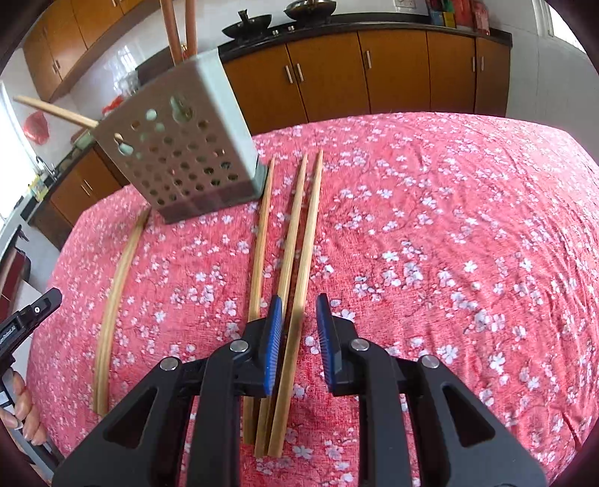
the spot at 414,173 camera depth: 7.6 in.
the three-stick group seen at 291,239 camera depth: 6.7 in.
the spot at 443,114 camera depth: 10.1 in.
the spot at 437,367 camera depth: 2.4 in.
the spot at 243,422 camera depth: 4.1 in.
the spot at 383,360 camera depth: 2.7 in.
